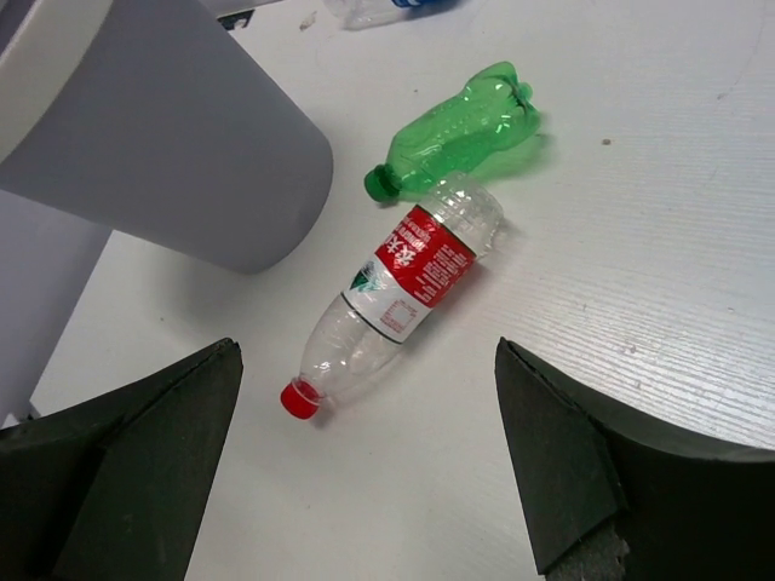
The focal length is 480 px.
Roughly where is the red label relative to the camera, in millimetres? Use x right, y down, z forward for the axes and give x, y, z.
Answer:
(26, -30, 339)
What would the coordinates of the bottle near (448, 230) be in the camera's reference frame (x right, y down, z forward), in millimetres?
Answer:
(43, -47, 336)
